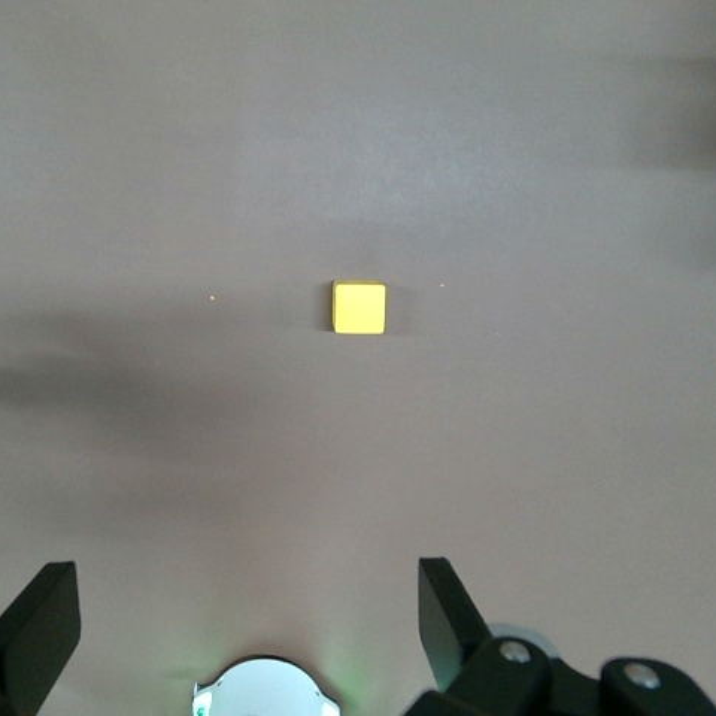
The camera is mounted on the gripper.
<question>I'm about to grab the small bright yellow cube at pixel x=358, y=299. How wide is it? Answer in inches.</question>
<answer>Somewhere near 2 in.</answer>
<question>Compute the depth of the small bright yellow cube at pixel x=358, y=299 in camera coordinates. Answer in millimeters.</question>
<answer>576 mm from the camera.</answer>
